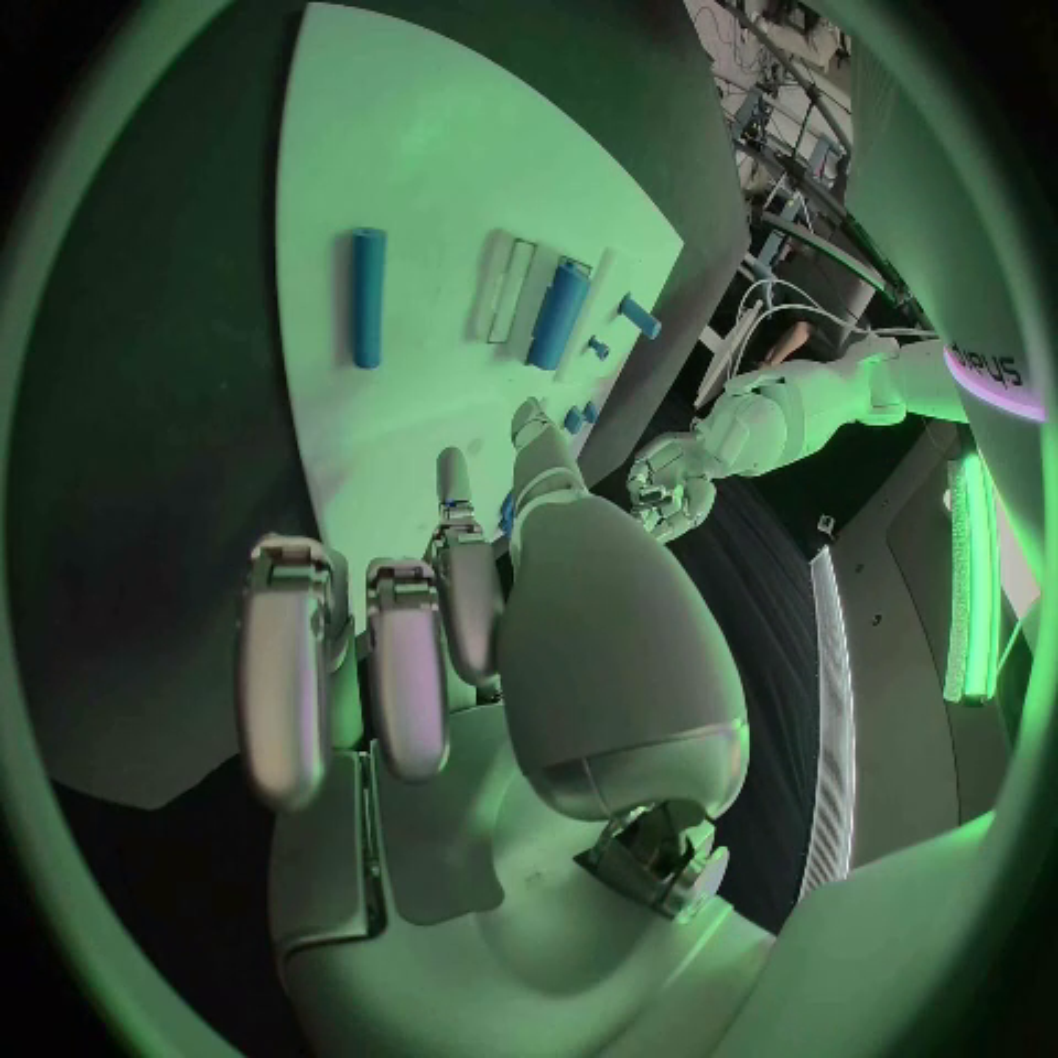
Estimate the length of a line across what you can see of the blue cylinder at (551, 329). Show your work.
True size ~ 6.0 cm
Opposite edges: (537, 367), (577, 267)
Apparent size = sqrt((577 - 537)**2 + (367 - 267)**2) = 108 px
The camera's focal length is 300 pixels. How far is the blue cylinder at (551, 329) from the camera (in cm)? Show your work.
Distance = focal length * true size / apparent size = 300 * 6.0 / 108 = 16.7 cm
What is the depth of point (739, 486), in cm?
202.0
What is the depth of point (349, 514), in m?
0.19
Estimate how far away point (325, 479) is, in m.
0.16
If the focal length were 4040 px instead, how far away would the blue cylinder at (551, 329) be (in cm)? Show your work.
Distance = focal length * true size / apparent size = 4040 * 6.0 / 108 = 224.4 cm
